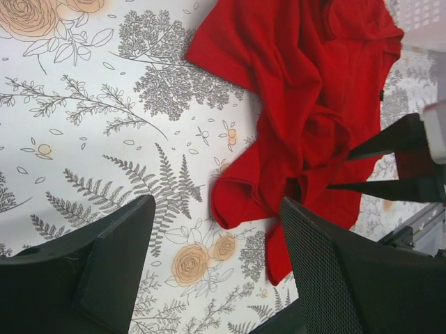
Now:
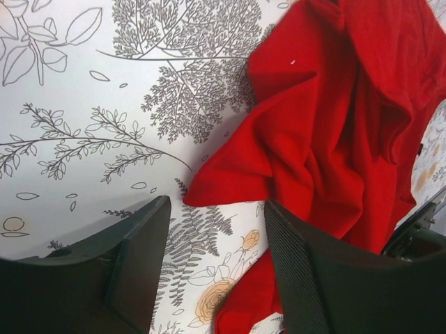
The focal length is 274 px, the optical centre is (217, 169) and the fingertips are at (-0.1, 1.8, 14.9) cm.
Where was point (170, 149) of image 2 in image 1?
[151, 121]
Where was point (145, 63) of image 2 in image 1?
[137, 62]
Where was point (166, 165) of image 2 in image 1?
[148, 131]
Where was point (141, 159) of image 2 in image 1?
[131, 123]
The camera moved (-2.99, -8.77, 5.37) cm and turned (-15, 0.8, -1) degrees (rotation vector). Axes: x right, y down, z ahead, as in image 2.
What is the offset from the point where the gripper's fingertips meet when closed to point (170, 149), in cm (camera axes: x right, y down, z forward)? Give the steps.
In image 1: (151, 121)
Lens distortion: small
Without the rotation = (151, 121) rotated by (15, -0.8, 1) degrees = (143, 40)
Shift in y = 40 - 149 = -109 px
Pixels from centre = 40 - 169 = -129 px
Depth = (focal length · move down - pixels from centre · move ahead) / shift = (274 · (-8.77) - (-129) · 5.37) / (-109) = (-2402.98 - (-692.73)) / (-109) = -1710.25 / (-109) = 15.7 cm
Right of the camera = (x - centre x) · depth / focal length = (170 - 217) · 15.7 / 274 = -2.7 cm
Down from the camera = (y - centre y) · depth / focal length = (149 - 169) · 15.7 / 274 = -1.1 cm
Offset = (right, down, depth) - fingertips = (-2.7, -1.1, 15.7) - (-0.1, 1.8, 14.9) = (-2.6, -2.9, 0.8) cm
Is that point where the fingertips would close? no
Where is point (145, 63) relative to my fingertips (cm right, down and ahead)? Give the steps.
In image 1: (137, 62)
Lens distortion: small
Without the rotation = (137, 62) rotated by (15, -0.8, 1) degrees = (123, -35)
Shift in y = -35 - 63 = -98 px
Pixels from centre = -35 - 169 = -204 px
Depth = (focal length · move down - pixels from centre · move ahead) / shift = (274 · (-8.77) - (-204) · 5.37) / (-98) = (-2402.98 - (-1095.48)) / (-98) = -1307.5 / (-98) = 13.3 cm
Right of the camera = (x - centre x) · depth / focal length = (145 - 217) · 13.3 / 274 = -3.5 cm
Down from the camera = (y - centre y) · depth / focal length = (63 - 169) · 13.3 / 274 = -5.1 cm
Offset = (right, down, depth) - fingertips = (-3.5, -5.1, 13.3) - (-0.1, 1.8, 14.9) = (-3.4, -6.9, -1.6) cm
Is that point where the fingertips would close? no
